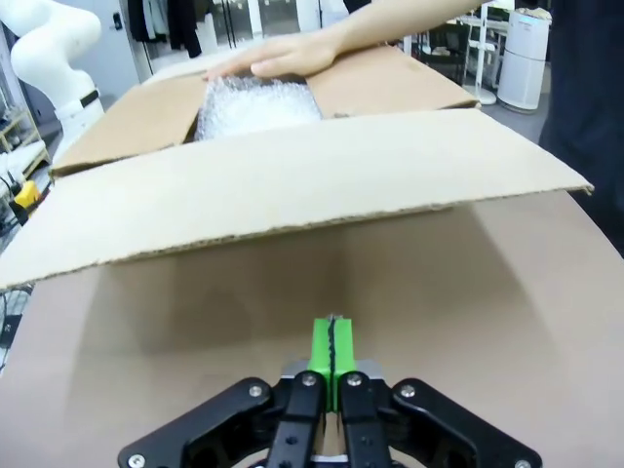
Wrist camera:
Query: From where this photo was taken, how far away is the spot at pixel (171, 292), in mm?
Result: 267 mm
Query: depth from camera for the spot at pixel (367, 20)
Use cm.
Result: 38.0 cm
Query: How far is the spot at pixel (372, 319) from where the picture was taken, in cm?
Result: 23.6 cm
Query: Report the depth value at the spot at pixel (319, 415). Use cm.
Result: 9.8 cm
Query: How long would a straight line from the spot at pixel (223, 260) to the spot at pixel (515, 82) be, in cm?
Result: 299.1 cm
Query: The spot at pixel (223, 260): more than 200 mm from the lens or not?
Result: yes
